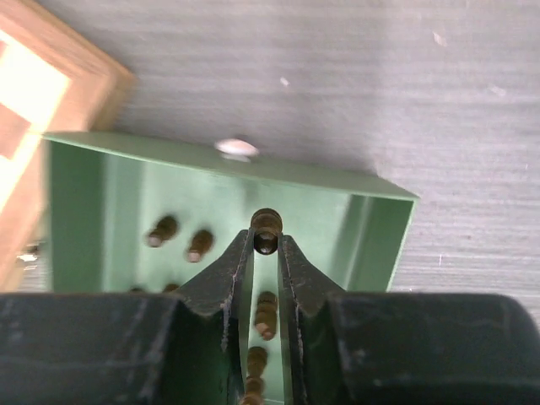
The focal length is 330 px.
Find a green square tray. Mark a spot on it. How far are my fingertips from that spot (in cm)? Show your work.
Where the fingertips would meet: pixel (265, 242), depth ≈ 14.9 cm
Green square tray: pixel (115, 183), depth ≈ 22.1 cm
Forward = object depth - fingertip depth = 22.1 - 14.9 = 7.2 cm
Right of the fingertips ≈ -10.2 cm
Down from the fingertips ≈ -3.0 cm
Total distance = √(forward² + right² + down²) = √(7.2² + (-10.2)² + (-3.0)²) = 12.8 cm
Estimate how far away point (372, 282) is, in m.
0.19
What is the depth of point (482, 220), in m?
0.22
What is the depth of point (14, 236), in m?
0.21
